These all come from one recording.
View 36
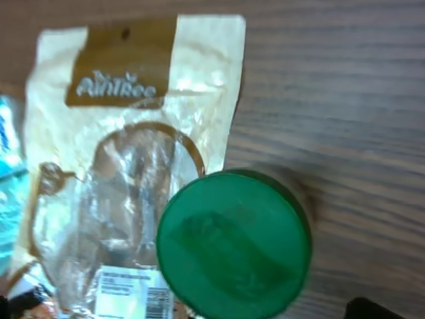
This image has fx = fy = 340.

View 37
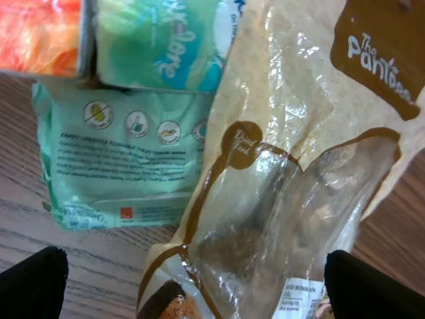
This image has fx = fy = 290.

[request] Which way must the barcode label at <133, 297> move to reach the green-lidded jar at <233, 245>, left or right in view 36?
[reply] right
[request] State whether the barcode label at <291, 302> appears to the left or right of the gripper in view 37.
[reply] right
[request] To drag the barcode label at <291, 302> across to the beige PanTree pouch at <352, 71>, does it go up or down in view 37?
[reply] up
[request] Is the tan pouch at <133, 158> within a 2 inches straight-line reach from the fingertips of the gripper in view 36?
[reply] Nope
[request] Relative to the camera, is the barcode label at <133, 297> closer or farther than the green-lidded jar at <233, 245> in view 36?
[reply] farther
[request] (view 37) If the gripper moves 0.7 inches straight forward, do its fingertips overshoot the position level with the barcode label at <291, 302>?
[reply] Nope
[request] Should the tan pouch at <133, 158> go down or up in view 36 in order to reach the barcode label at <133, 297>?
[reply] down
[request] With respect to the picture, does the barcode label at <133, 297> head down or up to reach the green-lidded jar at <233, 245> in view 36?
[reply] up
